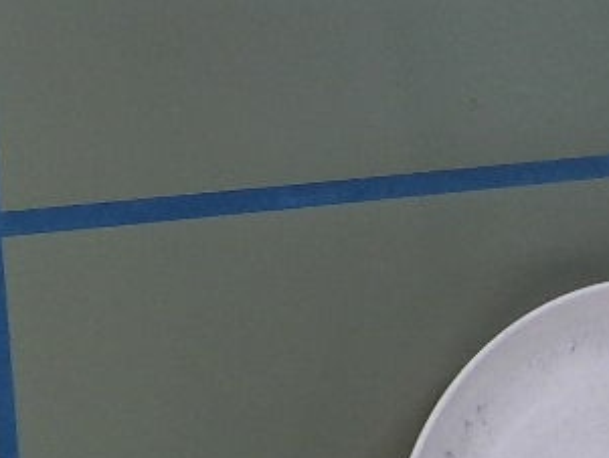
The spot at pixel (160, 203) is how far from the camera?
about 37.2 centimeters
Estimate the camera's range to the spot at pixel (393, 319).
about 38.4 centimeters
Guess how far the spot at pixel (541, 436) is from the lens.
about 38.2 centimeters
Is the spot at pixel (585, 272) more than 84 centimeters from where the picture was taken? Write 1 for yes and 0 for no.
0
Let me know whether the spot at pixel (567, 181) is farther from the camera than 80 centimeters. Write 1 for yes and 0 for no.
0
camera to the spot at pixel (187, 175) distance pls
about 37.6 centimeters
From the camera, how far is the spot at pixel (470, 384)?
about 36.5 centimeters
